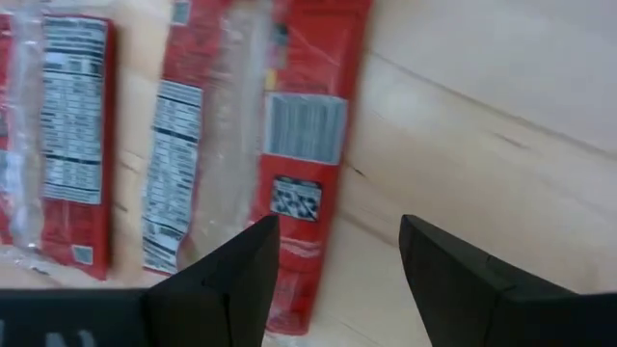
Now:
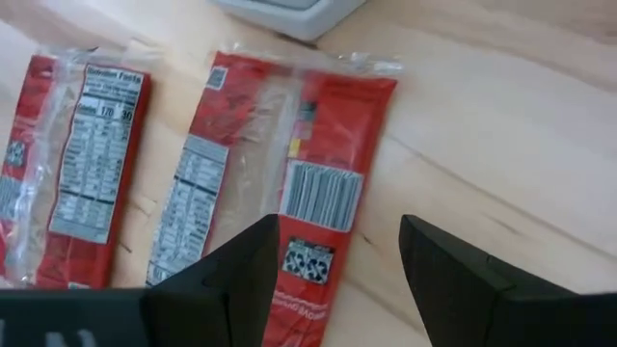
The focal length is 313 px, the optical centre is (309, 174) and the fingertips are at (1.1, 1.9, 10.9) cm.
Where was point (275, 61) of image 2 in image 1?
out of view
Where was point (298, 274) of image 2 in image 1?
[288, 213]
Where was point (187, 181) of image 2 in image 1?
[165, 130]
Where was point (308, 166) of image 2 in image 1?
[286, 97]
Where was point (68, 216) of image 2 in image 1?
[58, 180]
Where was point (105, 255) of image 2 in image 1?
[102, 216]
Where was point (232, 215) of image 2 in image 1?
[215, 161]
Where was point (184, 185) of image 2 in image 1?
[163, 135]
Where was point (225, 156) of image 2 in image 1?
[199, 98]
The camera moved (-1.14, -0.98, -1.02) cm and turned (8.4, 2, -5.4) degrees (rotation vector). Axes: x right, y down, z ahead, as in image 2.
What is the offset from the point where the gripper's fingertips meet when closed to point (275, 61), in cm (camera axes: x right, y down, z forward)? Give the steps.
In image 1: out of view, so can't triangulate
Depth by eye ≈ 16.4 cm
Right of the camera = (x - centre x) × depth / focal length = (275 - 309) × 16.4 / 313 = -1.8 cm
Down from the camera = (y - centre y) × depth / focal length = (61 - 174) × 16.4 / 313 = -5.9 cm
From the fingertips = (right, down, depth) - fingertips = (-1.8, -5.9, 16.4) - (1.1, 1.9, 10.9) = (-2.9, -7.8, 5.5) cm
If I closed now, would that point be between the fingertips? no
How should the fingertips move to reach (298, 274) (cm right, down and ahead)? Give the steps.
In image 1: (288, 213)
Lens distortion: small
Without the rotation = (288, 213) rotated by (-8.4, -2, 5.4) degrees = (270, 258)
Shift in x = 270 - 298 = -28 px
Pixels from centre = 270 - 309 = -39 px
Depth = (focal length × move right - pixels from centre × move ahead) / shift = (313 × (-1.14) - (-39) × (-1.02)) / (-28) = (-356.82 - 39.78) / (-28) = -396.6 / (-28) = 14.2 cm
Right of the camera = (x - centre x) × depth / focal length = (298 - 309) × 14.2 / 313 = -0.5 cm
Down from the camera = (y - centre y) × depth / focal length = (274 - 174) × 14.2 / 313 = 4.5 cm
From the fingertips = (right, down, depth) - fingertips = (-0.5, 4.5, 14.2) - (1.1, 1.9, 10.9) = (-1.6, 2.6, 3.3) cm
If I closed now, would that point be between the fingertips? no
